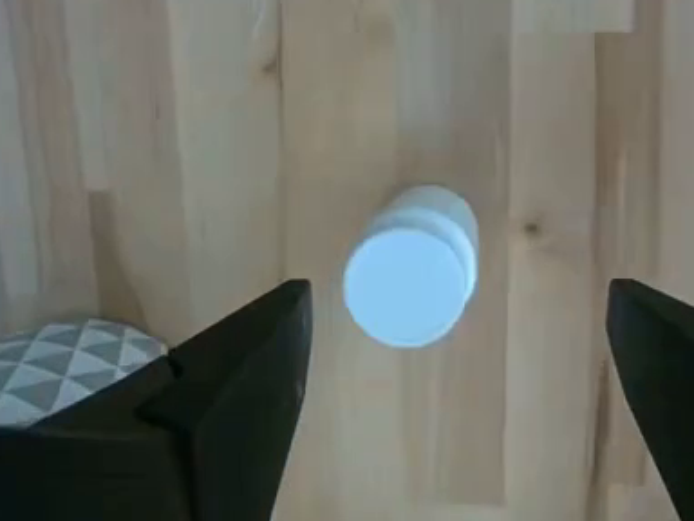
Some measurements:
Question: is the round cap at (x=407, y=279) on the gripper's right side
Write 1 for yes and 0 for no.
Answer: 0

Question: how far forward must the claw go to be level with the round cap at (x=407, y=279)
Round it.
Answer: 5 cm

